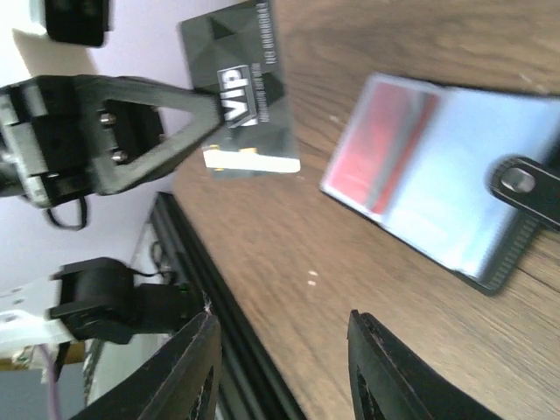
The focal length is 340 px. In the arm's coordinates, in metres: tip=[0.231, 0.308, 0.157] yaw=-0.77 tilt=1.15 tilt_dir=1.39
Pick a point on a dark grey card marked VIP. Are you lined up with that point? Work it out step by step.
Dark grey card marked VIP: pixel (241, 96)
Going straight down, the gripper lands at: (495, 347)
Error right in the picture ≈ -0.041 m
Error up in the picture ≈ 0.117 m
Picture right, in the arm's axes = (cos(yaw), sin(yaw)) = (cos(-0.77), sin(-0.77)) = (0.718, -0.696)
Picture up, in the arm's axes = (-sin(yaw), cos(yaw)) = (0.696, 0.718)
Move = error right × picture right + error up × picture up = -0.041 × (0.718, -0.696) + 0.117 × (0.696, 0.718) = (0.052, 0.113) m
Goal = tip + move = (0.231, 0.308) + (0.052, 0.113) = (0.283, 0.421) m
Length of the move = √(0.052² + 0.113²) = 0.124 m
Lined up (within 0.02 m)? 0.124 ≥ 0.02, so no
